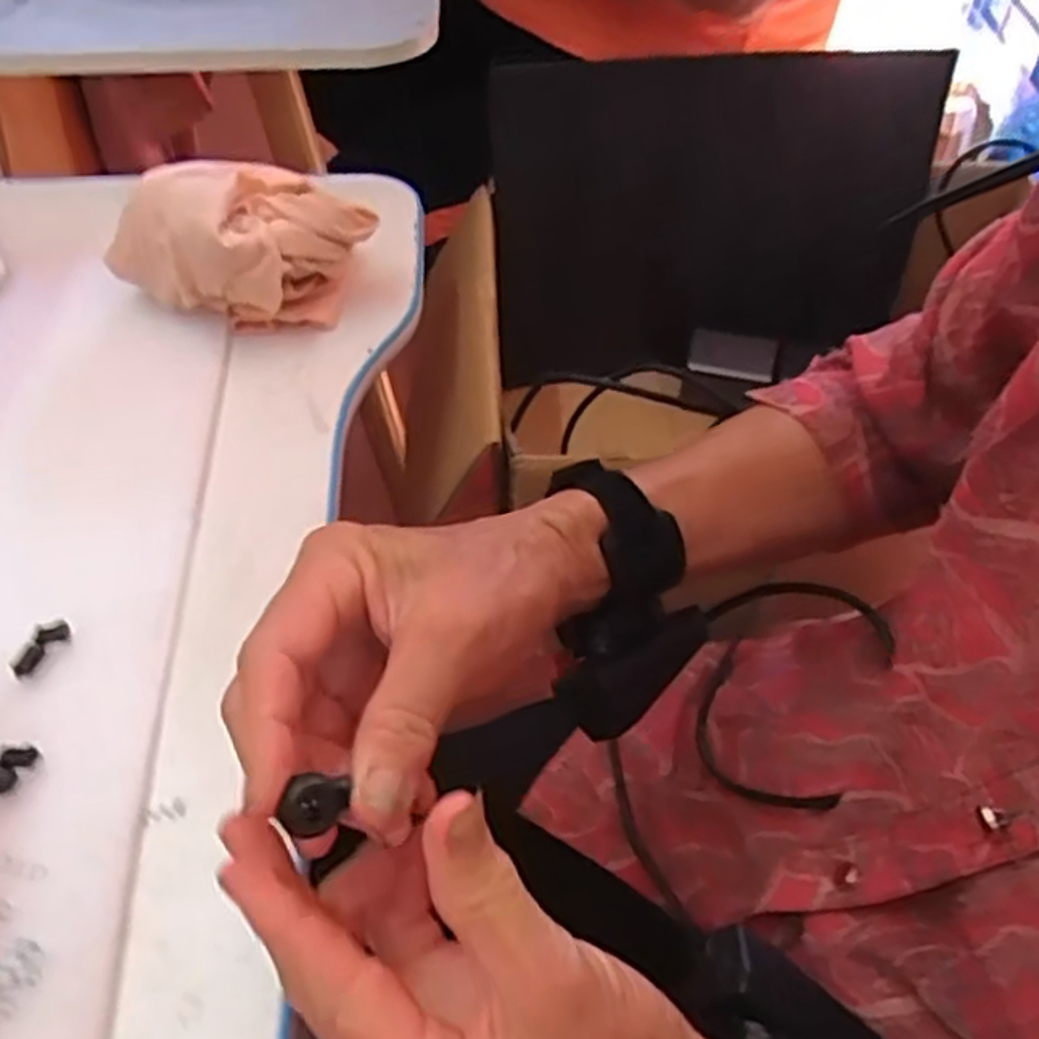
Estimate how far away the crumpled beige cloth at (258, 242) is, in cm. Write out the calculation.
Endpoints: (124, 207), (347, 276)
Actual span: about 13.2 cm
Span in pixels = sqrt((347 - 124)^2 + (276 - 207)^2) = 233 px
Focal length: about 950 px
Distance from the camera = focal length * actual span / span in pixels = 950 * 13.2 / 233 = 53.8 cm
